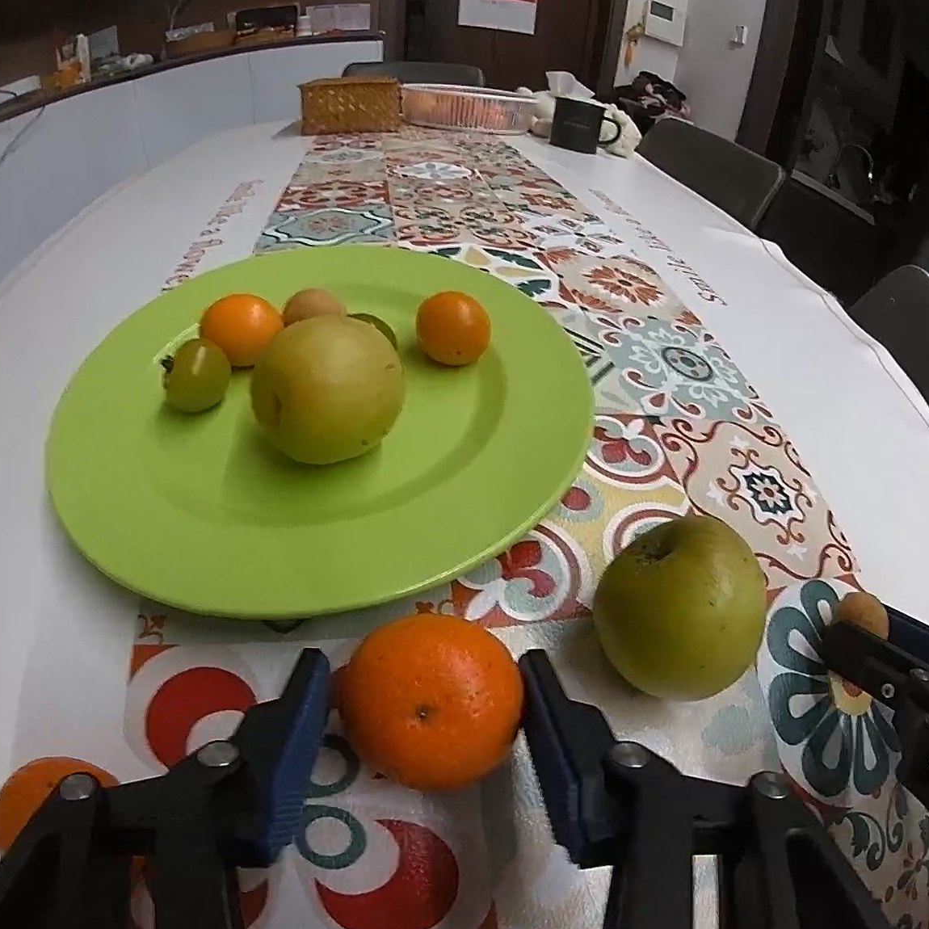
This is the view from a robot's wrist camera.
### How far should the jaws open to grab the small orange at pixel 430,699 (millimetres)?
It's about 40 mm across.

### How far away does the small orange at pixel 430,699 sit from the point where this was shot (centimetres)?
9.6 cm or so.

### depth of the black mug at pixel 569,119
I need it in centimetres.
57.0 cm.

